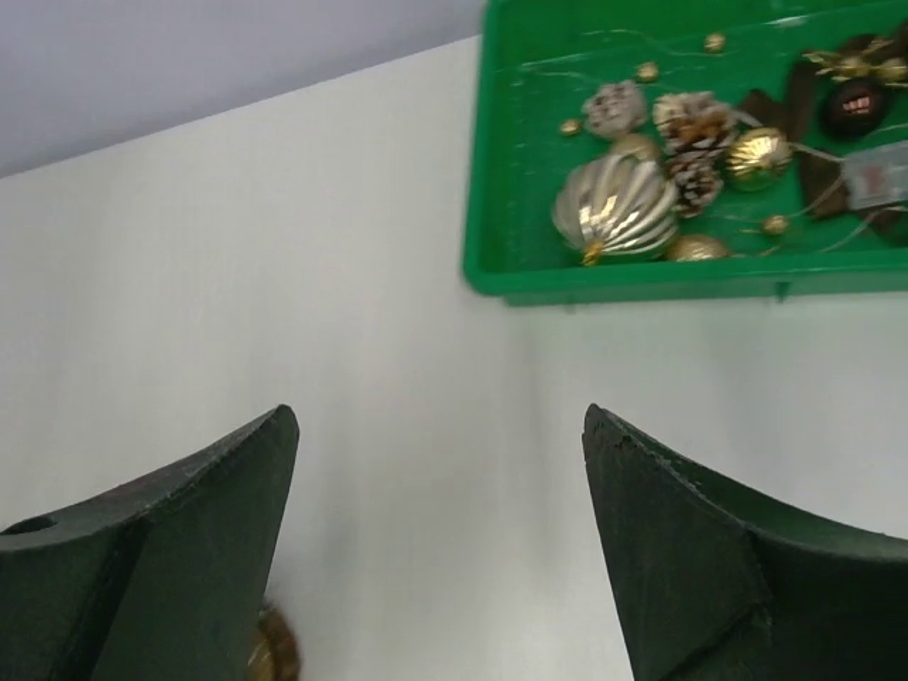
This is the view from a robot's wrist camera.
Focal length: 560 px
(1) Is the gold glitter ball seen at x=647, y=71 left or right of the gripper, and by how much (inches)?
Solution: right: 5.9
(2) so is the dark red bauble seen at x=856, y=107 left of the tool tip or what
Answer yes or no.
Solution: no
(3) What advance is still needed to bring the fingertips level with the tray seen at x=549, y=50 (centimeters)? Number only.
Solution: 38.2
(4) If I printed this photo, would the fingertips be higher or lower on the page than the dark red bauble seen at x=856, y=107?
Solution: lower
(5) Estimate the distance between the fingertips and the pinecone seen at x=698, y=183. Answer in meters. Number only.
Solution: 0.274
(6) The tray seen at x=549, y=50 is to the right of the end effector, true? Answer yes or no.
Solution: yes
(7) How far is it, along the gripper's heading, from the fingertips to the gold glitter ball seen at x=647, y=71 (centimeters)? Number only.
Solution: 33.8
